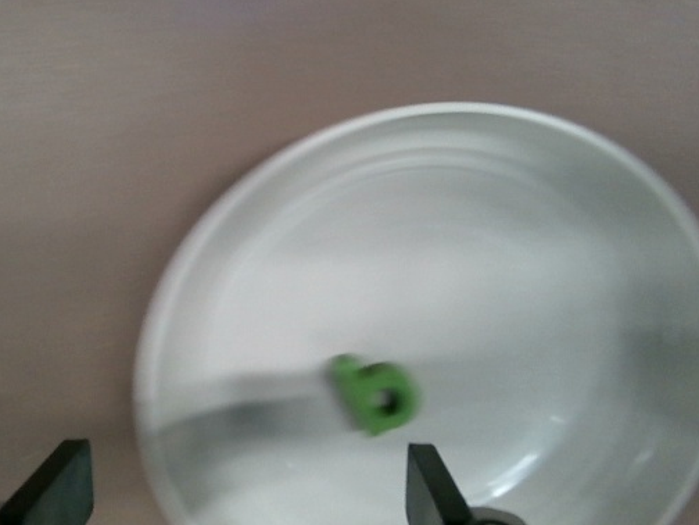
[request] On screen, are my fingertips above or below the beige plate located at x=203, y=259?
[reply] Below.
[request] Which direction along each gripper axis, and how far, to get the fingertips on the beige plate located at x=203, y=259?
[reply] Left by 1.7 cm, up by 5.8 cm and forward by 2.1 cm.
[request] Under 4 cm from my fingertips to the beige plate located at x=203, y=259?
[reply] No.
